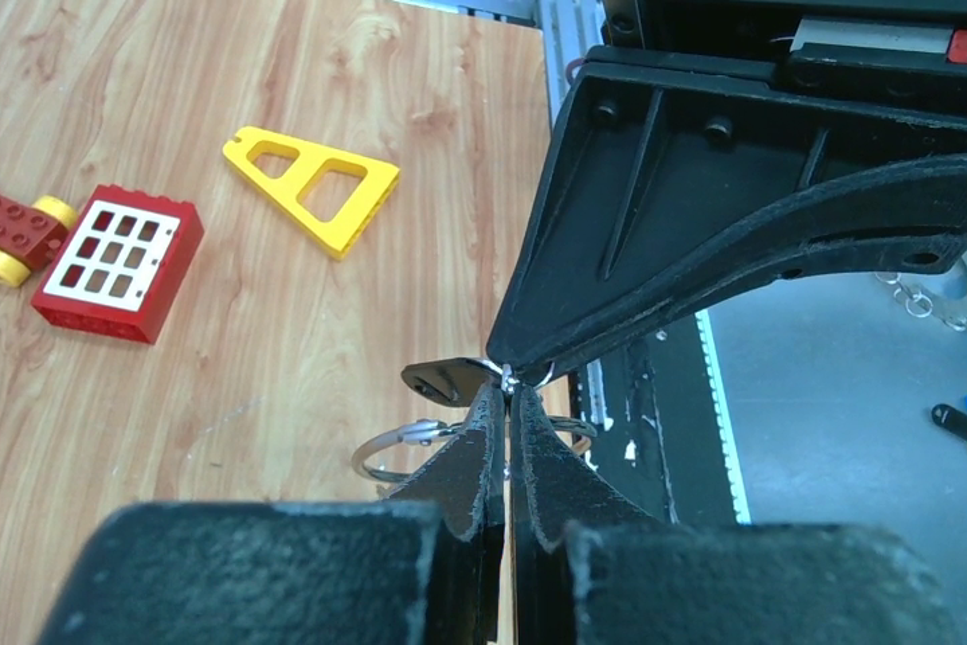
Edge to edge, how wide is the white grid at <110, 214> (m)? 0.058 m
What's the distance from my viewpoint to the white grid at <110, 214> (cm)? 38.7 cm
